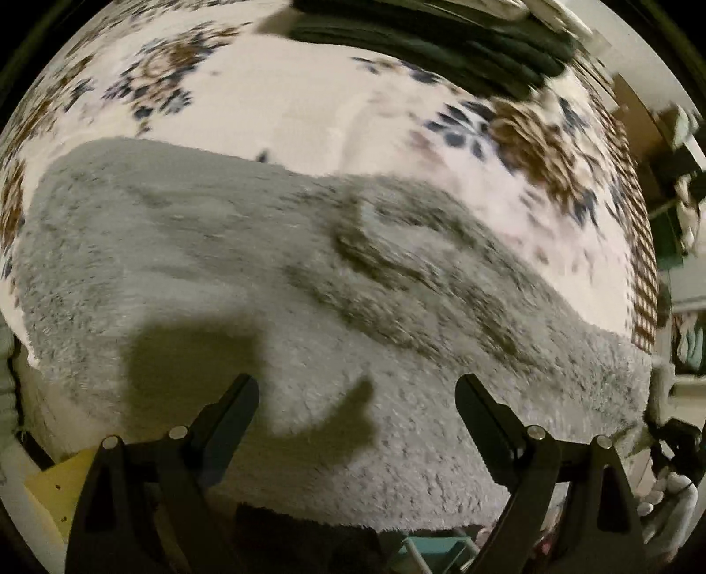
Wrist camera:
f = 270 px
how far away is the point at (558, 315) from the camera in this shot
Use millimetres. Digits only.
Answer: 206
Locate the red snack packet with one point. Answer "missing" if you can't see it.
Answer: missing
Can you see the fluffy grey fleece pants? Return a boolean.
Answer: True
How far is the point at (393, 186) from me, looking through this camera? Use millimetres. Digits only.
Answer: 194
